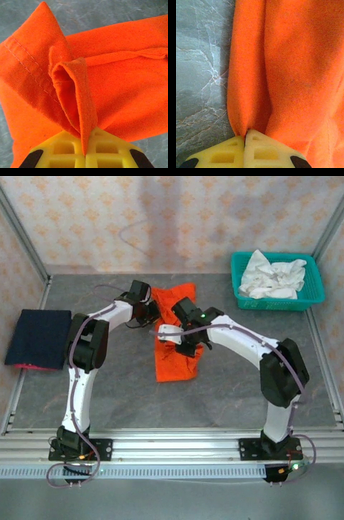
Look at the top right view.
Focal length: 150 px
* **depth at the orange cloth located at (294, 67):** 8.8cm
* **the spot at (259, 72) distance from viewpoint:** 8.7cm
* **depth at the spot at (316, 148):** 12.7cm
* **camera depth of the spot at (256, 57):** 8.4cm
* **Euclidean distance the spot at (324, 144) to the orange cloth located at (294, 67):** 8.0cm
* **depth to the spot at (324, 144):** 13.1cm
